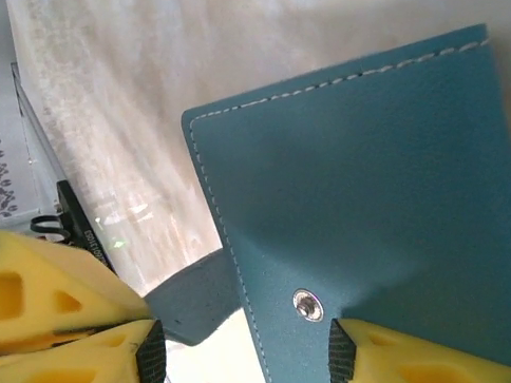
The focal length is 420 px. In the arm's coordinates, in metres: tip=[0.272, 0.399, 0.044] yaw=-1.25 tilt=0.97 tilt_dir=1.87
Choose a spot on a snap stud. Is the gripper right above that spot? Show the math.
Snap stud: pixel (306, 305)
Going straight down, the gripper lands at: (297, 314)
Error right in the picture ~ 0.002 m
Error up in the picture ~ 0.005 m
Picture right, in the arm's axes = (cos(yaw), sin(yaw)) = (cos(-1.25), sin(-1.25)) = (0.315, -0.949)
Picture up, in the arm's axes = (-sin(yaw), cos(yaw)) = (0.949, 0.315)
Move = error right * picture right + error up * picture up = 0.002 * (0.315, -0.949) + 0.005 * (0.949, 0.315) = (0.005, 0.000) m
New position = tip + move = (0.272, 0.399) + (0.005, 0.000) = (0.277, 0.399) m
Distance to move = sqrt(0.005**2 + 0.000**2) = 0.005 m
Lined up (within 0.02 m)? 0.005 < 0.02, so yes
